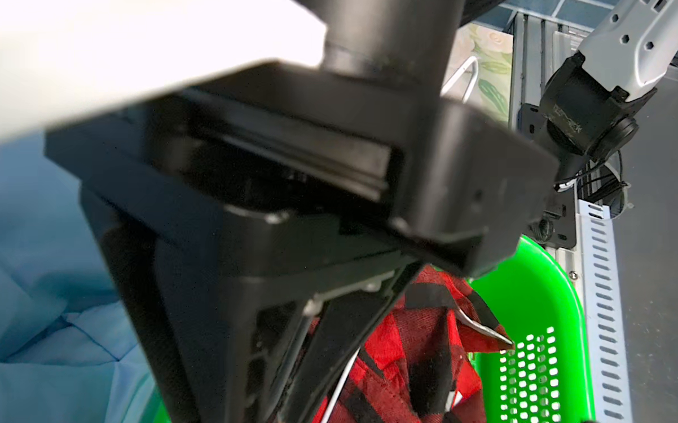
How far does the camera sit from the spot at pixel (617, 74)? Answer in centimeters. The camera is 30.1 cm from the spot at pixel (617, 74).
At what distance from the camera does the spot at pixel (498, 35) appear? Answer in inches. 22.5 in from the camera.
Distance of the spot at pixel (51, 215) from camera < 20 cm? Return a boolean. false
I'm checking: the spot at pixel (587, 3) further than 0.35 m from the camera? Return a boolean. true
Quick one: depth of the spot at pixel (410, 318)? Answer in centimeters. Roughly 25.6 cm.
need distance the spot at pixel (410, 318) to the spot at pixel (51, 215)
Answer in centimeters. Roughly 23.9 cm in a straight line.
